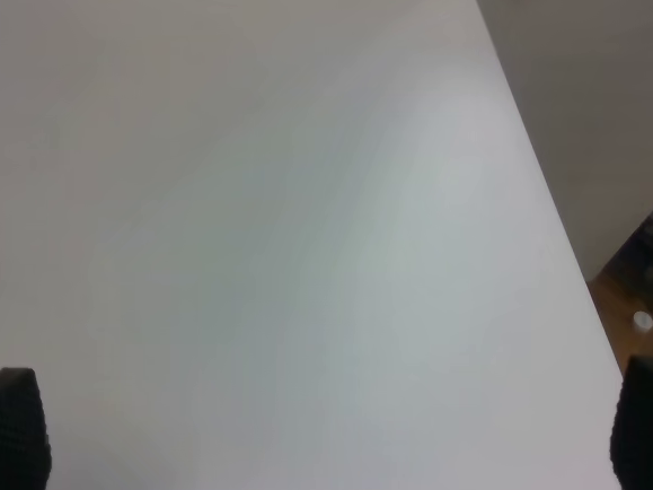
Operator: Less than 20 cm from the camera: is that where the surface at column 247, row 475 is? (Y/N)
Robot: N
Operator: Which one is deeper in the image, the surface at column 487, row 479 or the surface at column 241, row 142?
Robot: surface at column 241, row 142
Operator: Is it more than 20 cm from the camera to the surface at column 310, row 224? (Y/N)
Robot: Y
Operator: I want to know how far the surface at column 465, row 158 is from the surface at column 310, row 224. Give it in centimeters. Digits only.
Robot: 11.1
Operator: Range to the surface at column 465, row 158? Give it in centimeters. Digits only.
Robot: 42.1
